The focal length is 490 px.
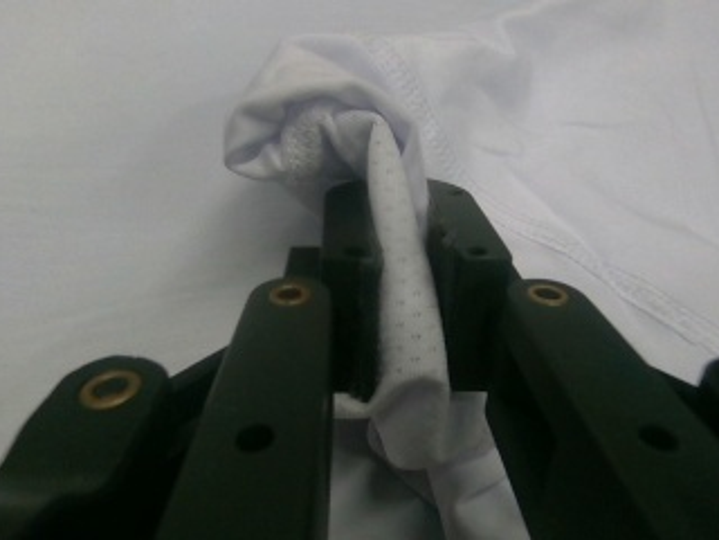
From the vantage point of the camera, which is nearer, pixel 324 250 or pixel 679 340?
pixel 324 250

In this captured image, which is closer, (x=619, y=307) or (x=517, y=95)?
(x=619, y=307)

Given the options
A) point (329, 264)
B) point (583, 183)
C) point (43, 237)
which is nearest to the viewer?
point (329, 264)

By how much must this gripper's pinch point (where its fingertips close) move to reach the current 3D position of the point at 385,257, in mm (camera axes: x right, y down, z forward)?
(0, 2, -25)

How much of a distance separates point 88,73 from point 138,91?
0.044ft

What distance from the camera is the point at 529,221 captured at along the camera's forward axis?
4.58 inches

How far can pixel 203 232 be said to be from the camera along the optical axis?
0.351ft

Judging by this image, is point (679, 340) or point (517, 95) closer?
point (679, 340)

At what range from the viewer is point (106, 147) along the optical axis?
0.113m

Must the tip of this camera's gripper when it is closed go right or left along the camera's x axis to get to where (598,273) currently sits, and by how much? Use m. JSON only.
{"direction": "right", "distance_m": 0.048}

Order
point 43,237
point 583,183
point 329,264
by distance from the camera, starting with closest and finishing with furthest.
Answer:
point 329,264 < point 43,237 < point 583,183

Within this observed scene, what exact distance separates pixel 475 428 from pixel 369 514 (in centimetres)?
2.5

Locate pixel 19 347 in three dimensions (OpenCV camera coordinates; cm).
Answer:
(-6.4, 1.5, 9.1)

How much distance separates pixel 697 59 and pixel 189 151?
0.505 feet

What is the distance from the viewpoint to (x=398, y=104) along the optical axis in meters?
0.093

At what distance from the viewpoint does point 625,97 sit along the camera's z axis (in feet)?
0.458

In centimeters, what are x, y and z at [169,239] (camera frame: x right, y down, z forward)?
(-4.1, -0.7, 10.5)

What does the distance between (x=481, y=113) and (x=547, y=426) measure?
3.54 inches

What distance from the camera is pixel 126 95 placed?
0.120 meters

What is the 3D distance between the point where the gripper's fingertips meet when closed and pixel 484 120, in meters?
0.049

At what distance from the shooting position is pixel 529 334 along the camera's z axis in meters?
0.067

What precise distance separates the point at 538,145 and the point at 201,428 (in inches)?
4.45

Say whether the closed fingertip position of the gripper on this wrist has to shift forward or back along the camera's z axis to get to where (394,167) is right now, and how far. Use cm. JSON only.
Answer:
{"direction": "back", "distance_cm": 1.9}

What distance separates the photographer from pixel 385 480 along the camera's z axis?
0.088 metres

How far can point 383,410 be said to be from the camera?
77 millimetres

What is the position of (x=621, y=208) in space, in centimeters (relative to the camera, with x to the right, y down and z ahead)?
(6.4, -1.5, 11.8)

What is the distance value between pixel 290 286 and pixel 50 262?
0.190 ft
